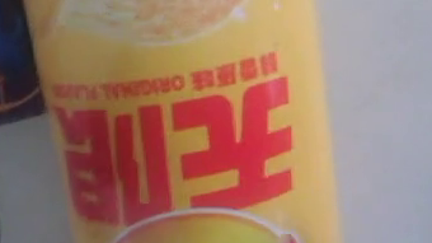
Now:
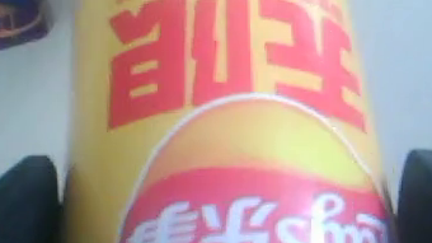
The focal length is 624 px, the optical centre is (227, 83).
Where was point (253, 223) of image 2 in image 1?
moved
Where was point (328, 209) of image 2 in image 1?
moved
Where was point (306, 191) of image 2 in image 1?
moved
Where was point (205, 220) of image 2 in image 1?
moved
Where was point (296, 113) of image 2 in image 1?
moved
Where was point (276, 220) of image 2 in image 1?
moved
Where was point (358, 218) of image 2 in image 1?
moved
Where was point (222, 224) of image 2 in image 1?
moved
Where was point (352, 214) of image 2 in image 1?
moved
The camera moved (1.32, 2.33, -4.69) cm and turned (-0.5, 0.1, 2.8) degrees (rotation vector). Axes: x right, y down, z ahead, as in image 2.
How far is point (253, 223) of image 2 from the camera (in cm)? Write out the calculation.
Same point in image 1: it moved, so can't triangulate
Depth ≈ 8.7 cm
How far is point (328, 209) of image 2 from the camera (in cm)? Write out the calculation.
Same point in image 1: it moved, so can't triangulate
Depth ≈ 9.2 cm
